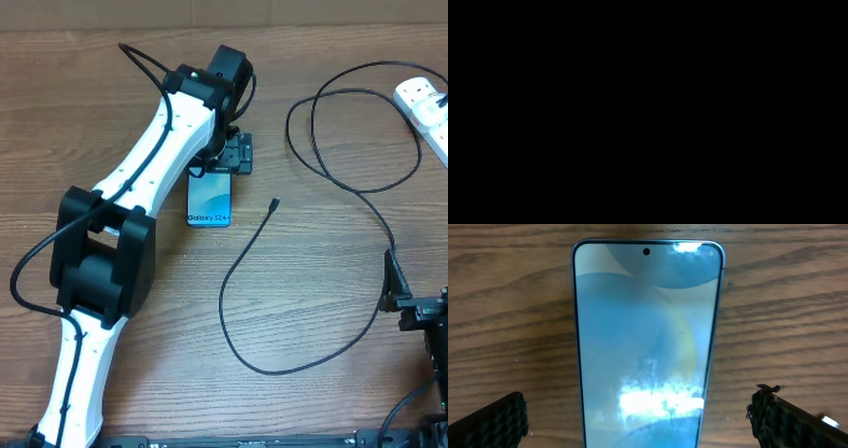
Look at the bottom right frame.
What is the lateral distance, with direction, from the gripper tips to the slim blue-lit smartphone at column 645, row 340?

right by 0.8 centimeters

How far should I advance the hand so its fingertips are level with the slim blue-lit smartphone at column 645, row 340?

3.4 centimeters

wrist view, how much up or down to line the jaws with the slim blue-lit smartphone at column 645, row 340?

up by 1.3 centimeters

